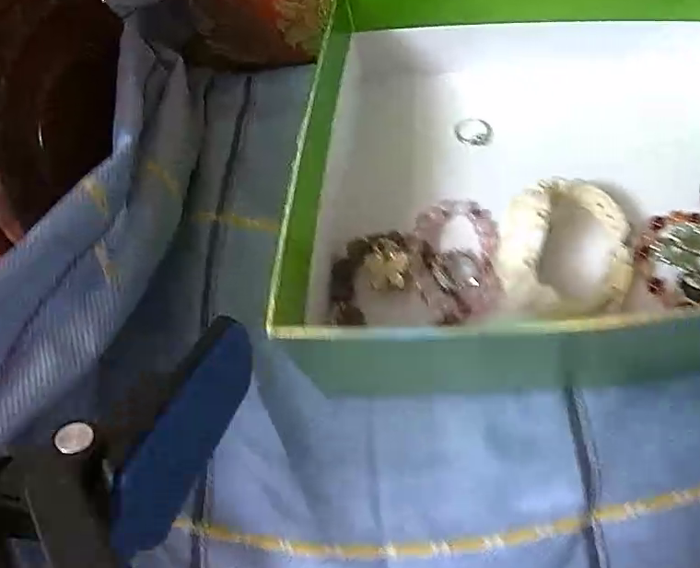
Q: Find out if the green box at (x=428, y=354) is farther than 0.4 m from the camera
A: Nope
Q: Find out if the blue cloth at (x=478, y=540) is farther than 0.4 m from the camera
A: Nope
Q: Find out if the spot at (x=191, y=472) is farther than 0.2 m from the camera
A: Nope
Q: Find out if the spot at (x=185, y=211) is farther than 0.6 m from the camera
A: Nope
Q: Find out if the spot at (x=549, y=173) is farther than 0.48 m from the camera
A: Nope
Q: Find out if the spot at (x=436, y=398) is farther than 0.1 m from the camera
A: Yep
